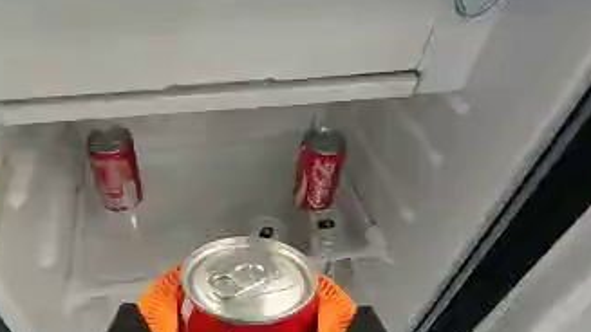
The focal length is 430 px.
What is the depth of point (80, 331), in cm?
50.6
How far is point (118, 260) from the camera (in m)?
0.545
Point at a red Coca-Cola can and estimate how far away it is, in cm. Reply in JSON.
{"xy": [248, 287], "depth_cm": 15.3}
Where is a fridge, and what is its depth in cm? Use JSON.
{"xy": [557, 62], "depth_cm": 29.2}
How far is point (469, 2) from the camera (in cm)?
32.0
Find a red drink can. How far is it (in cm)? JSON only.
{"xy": [112, 157], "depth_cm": 51.2}
